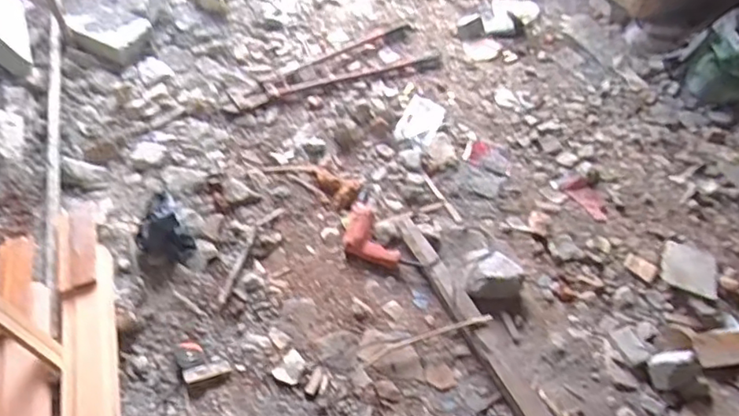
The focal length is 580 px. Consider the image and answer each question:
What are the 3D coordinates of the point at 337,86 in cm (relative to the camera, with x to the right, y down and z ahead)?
(-11.5, -43.1, 208.5)

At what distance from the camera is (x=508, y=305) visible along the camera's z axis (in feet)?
5.14

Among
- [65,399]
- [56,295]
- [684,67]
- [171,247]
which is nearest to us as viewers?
[65,399]

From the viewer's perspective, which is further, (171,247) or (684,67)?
(684,67)

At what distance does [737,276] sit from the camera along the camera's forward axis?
5.587 feet

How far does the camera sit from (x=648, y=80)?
2240 mm

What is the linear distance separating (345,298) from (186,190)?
57.7 cm

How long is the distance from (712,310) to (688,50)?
106.4 cm

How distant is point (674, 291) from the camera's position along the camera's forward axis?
1.65 metres

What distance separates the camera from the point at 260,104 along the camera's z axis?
1.97 m

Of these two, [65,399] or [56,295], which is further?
[56,295]

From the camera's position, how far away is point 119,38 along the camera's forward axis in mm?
2110

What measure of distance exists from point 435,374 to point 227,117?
3.511 feet

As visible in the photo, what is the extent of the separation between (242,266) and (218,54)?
924mm

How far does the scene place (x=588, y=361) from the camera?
150.1 cm

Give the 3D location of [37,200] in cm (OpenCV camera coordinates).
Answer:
(-95.8, -2.1, 167.6)

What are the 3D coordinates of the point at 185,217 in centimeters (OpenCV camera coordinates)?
(-51.2, 2.8, 161.3)

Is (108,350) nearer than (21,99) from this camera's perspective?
Yes

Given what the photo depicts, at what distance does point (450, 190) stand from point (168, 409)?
1035 mm

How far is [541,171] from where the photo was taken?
75.45 inches

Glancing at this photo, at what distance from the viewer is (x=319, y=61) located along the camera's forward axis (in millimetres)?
2168

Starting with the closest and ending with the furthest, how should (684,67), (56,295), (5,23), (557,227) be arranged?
(56,295) → (557,227) → (5,23) → (684,67)

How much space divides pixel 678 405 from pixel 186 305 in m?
1.29
